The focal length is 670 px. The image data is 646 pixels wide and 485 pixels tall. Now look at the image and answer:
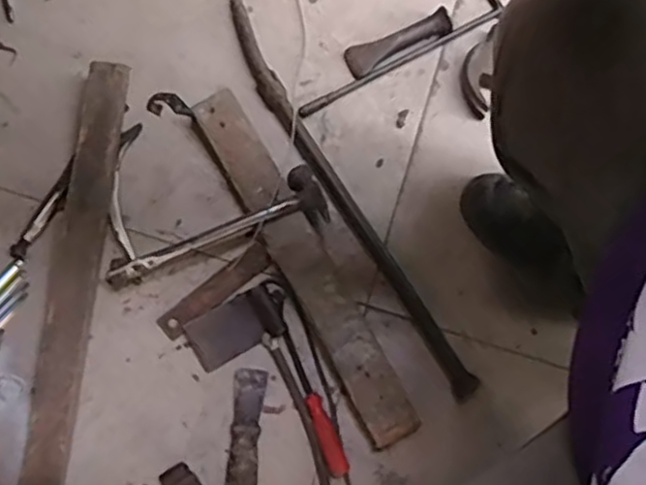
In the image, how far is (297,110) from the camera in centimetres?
83.6

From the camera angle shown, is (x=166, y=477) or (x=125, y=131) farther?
(x=125, y=131)

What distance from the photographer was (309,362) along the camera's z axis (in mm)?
782

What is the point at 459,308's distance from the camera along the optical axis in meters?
0.800

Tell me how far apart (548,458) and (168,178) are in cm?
54.6

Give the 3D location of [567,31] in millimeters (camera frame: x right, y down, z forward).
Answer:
(170, -147, 476)

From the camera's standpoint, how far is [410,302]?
0.793m

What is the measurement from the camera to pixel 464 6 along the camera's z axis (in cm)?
88.4

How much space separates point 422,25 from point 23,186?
1.768ft

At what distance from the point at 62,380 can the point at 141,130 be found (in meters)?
0.314

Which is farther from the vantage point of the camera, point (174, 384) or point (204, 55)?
point (204, 55)

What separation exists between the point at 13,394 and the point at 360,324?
404 mm

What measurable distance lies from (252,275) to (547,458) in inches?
16.27

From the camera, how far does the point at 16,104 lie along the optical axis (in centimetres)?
83.7

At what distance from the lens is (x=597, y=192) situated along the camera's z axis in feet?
1.574

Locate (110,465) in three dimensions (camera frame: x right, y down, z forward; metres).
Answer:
(-0.234, 0.245, 0.731)

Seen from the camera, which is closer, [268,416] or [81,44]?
[268,416]

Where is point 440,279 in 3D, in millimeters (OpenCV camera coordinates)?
(139, 44, 808)

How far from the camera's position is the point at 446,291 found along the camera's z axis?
0.805 meters

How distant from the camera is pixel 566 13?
0.474 meters

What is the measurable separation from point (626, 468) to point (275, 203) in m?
0.533
